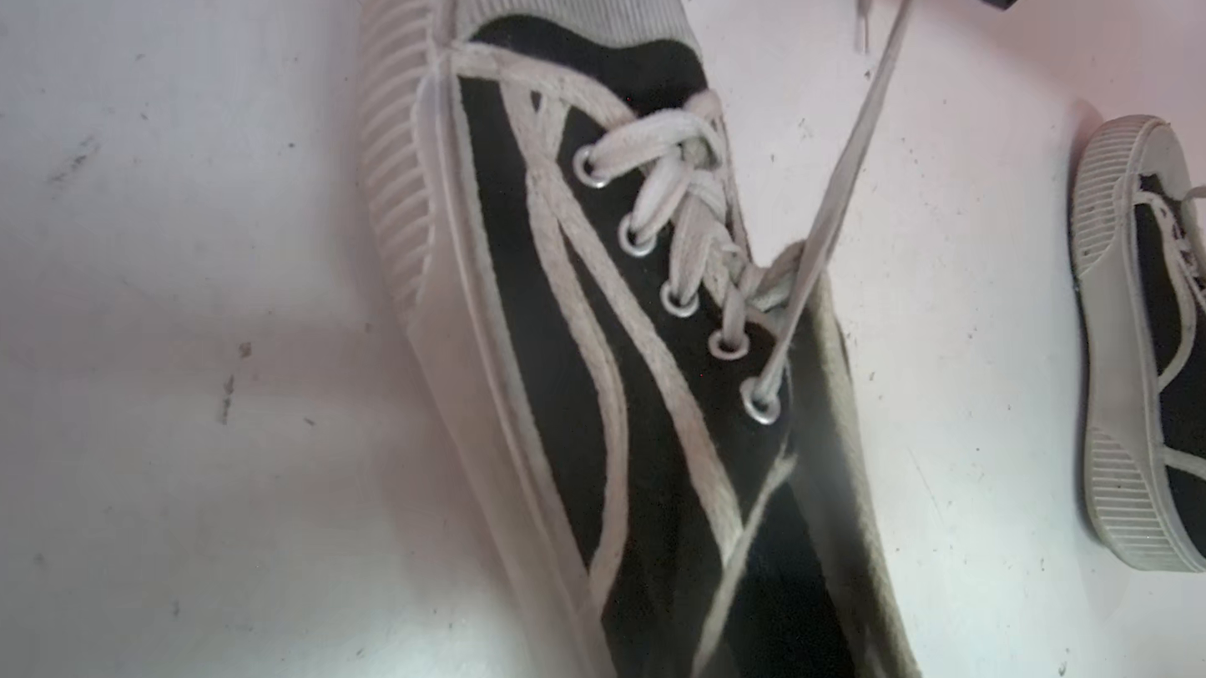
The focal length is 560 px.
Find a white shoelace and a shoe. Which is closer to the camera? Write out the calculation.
White shoelace: pixel (684, 192), depth ≈ 11.0 cm
Shoe: pixel (1190, 349), depth ≈ 28.0 cm
Depths: 11.0 < 28.0
Closer to the camera: white shoelace
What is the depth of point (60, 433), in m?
0.113
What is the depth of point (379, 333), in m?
0.144
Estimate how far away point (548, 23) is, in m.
0.116
